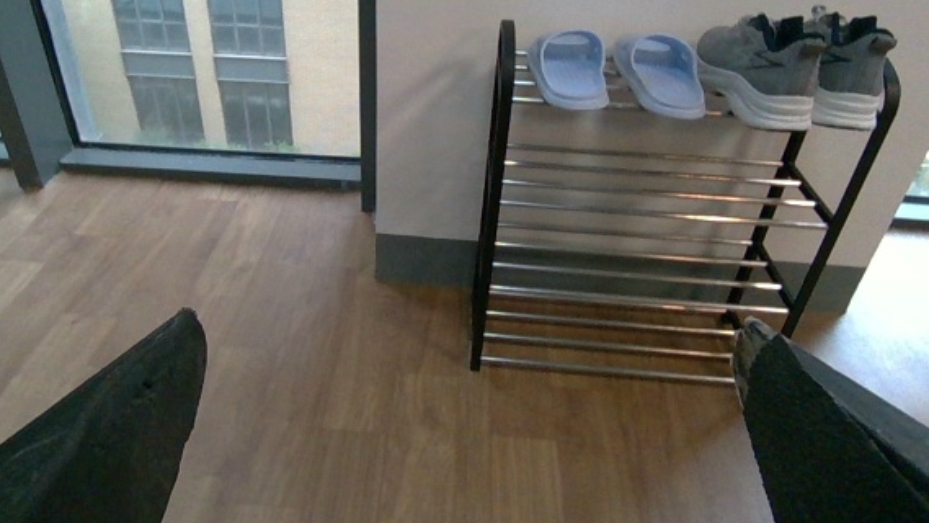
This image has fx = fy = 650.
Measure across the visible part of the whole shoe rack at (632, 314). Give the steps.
Real size ≈ 55.8 cm
Opposite edges: (484, 193), (841, 231)
Size in the image = sqrt((841 - 484)^2 + (231 - 193)^2) = 359 px
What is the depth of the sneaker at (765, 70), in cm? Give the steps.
Real size ≈ 15.8 cm
Opposite edges: (697, 65), (816, 75)
Size in the image = sqrt((816 - 697)^2 + (75 - 65)^2) = 119 px
Depth = focal length * real size / size in the image = 650 * 15.8 / 119 = 86.3 cm
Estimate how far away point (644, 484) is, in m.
0.886
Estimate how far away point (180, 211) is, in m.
1.515
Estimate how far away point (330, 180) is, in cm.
159.2
